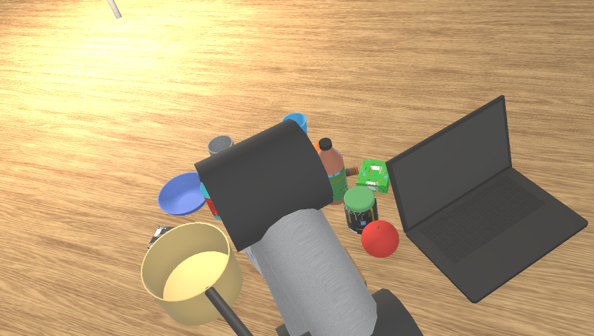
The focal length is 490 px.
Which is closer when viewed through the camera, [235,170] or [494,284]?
[235,170]

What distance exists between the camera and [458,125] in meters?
1.061

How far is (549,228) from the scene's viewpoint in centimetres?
105.2

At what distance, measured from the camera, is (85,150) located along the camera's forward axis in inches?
62.32

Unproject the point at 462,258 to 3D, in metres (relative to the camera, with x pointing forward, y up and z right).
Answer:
(1.042, -0.195, 0.356)

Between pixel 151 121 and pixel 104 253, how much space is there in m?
0.521

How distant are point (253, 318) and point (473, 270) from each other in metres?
0.479

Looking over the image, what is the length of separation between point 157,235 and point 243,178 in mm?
867

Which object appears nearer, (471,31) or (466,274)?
(466,274)

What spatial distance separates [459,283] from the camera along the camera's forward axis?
1004mm

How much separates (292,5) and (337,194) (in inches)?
42.80

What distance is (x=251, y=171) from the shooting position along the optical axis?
44.1 cm

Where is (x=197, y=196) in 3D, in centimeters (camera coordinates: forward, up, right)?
(133.4, -7.8, -27.2)

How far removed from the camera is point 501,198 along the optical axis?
112.8cm

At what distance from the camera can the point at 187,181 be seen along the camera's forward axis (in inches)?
53.32

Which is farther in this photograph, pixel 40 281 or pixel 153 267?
pixel 40 281

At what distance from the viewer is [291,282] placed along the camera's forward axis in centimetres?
46.8
